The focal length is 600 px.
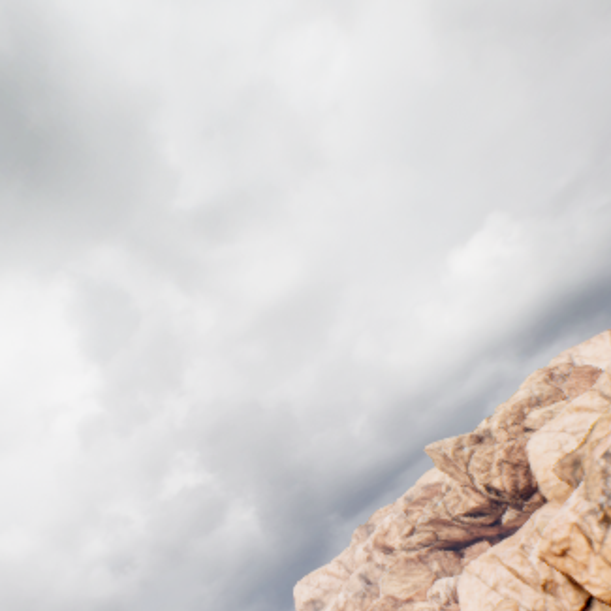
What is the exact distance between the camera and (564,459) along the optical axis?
72.6m

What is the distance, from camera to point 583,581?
56221 millimetres

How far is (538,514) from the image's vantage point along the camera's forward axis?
238 ft

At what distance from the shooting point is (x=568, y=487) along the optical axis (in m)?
71.7

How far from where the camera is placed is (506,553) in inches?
2951

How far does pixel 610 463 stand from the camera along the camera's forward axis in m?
56.2
